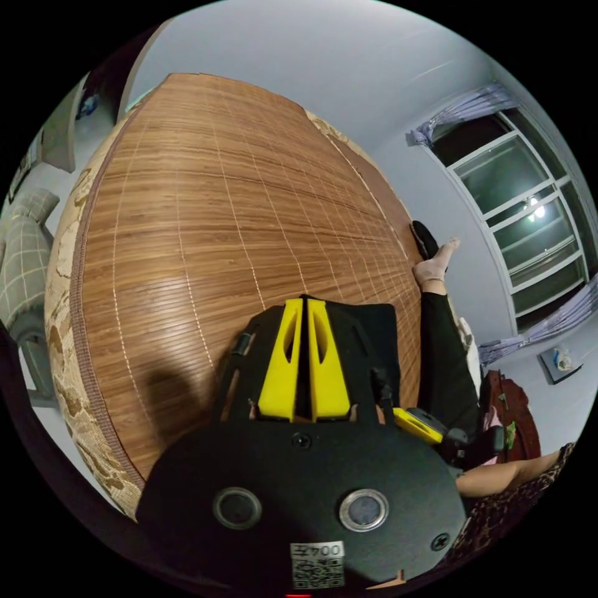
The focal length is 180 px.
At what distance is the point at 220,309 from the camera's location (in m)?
0.165

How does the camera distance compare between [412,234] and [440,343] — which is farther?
[412,234]

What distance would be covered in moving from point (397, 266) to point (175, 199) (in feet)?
1.902

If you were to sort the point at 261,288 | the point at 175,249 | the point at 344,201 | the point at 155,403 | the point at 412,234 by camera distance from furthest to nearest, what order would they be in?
1. the point at 412,234
2. the point at 344,201
3. the point at 261,288
4. the point at 175,249
5. the point at 155,403

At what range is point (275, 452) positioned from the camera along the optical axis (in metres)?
0.043

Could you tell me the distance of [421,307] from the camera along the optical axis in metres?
0.556

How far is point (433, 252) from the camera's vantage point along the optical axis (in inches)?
32.62

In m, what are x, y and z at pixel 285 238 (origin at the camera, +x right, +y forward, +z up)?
(-0.023, 0.251, 0.100)

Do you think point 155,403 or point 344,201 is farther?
point 344,201

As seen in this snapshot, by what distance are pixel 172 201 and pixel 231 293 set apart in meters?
0.140

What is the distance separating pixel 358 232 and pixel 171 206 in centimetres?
40.0

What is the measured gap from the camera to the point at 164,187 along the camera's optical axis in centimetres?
15.1

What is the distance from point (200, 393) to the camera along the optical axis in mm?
128

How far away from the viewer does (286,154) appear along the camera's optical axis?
34.5cm

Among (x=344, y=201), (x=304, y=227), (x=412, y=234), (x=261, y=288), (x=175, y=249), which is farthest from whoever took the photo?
(x=412, y=234)

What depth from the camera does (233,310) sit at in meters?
0.173

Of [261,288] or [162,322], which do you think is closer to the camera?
[162,322]

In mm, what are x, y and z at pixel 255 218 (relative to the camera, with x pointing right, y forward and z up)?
(-64, 227, 122)

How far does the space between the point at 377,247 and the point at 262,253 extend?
14.43 inches

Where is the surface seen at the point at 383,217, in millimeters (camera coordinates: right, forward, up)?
(325, 599, 343)

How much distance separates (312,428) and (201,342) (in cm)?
13.3

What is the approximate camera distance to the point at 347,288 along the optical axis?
1.003ft
